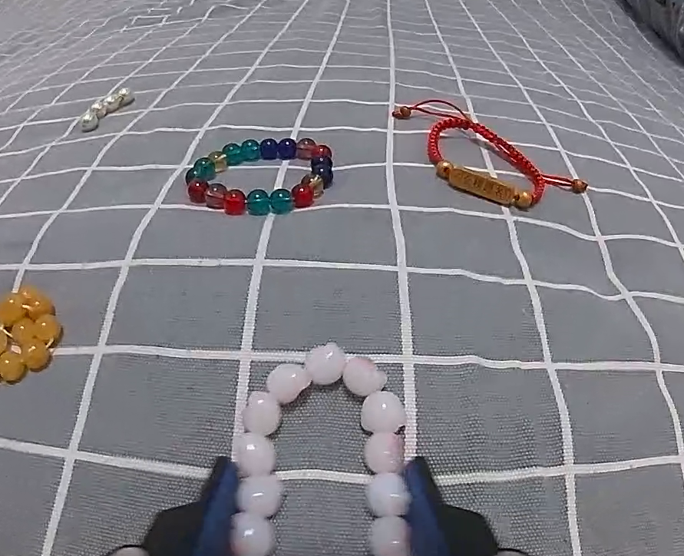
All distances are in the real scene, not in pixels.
- measured distance the spot at (470, 193) to the spot at (75, 421): 0.18 meters
- the spot at (132, 369) vs the spot at (497, 144) closest: the spot at (132, 369)
- foreground pick, the spot at (460, 342) vs the spot at (470, 193): the spot at (460, 342)
- the spot at (482, 340) depth (from camera): 0.15 meters
